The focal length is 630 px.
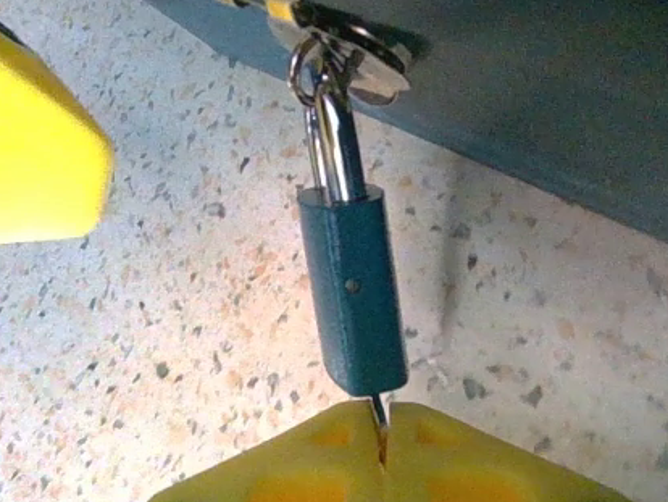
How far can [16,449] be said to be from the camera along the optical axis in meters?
0.162

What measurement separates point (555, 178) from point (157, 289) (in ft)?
0.313

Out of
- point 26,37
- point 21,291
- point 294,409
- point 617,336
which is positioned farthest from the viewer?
point 26,37

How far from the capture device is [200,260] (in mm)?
144

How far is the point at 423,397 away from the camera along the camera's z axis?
108 millimetres

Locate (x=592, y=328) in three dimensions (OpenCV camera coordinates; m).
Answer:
(0.040, 0.012, 0.096)

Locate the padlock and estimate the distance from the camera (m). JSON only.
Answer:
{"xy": [354, 286], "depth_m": 0.080}

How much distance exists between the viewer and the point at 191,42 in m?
0.164

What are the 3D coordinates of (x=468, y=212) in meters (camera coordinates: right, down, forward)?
(0.024, -0.007, 0.111)

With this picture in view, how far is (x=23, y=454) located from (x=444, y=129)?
0.427 ft

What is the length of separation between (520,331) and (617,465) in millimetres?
24

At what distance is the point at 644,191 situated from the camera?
0.072 meters

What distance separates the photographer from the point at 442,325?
0.358 feet

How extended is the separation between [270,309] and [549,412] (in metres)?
0.058

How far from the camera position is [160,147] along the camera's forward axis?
0.525 feet

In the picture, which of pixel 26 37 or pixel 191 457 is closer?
pixel 191 457

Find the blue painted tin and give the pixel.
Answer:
(631, 52)

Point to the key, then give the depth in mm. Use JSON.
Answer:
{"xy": [378, 415], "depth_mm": 88}

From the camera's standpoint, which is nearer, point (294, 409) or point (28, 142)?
point (28, 142)

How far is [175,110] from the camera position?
0.161m
